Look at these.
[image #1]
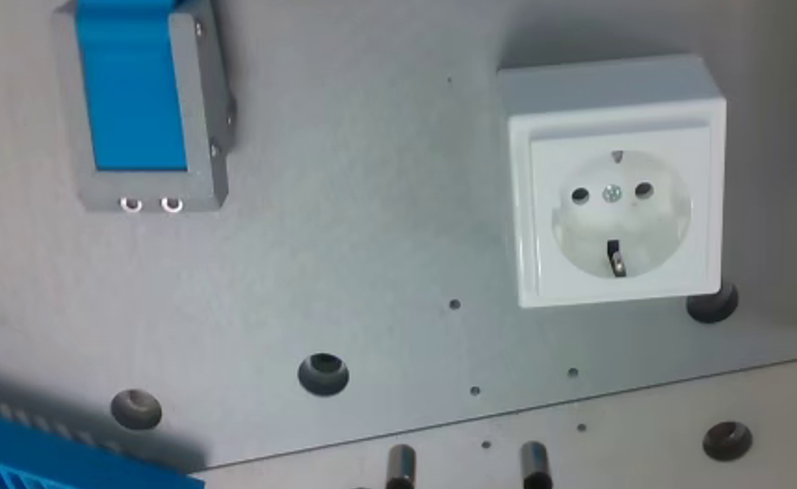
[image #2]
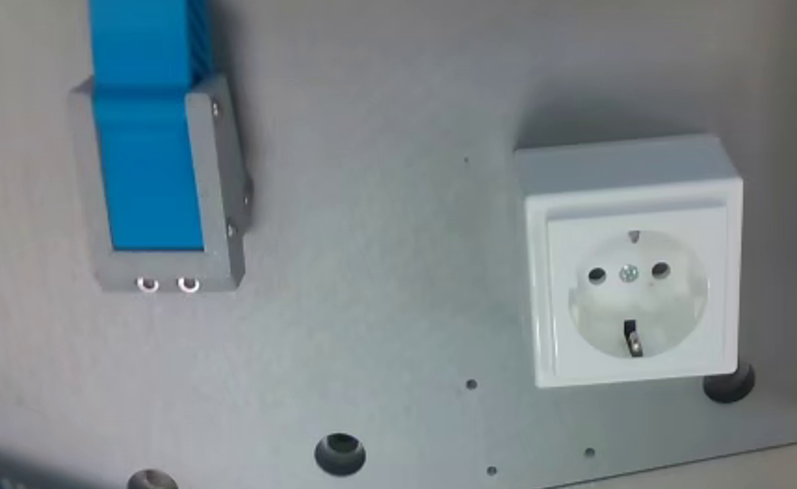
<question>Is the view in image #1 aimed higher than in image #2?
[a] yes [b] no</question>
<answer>b</answer>
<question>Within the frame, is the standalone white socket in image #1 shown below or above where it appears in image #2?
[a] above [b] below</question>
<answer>a</answer>
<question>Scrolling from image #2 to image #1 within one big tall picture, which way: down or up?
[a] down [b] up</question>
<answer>a</answer>
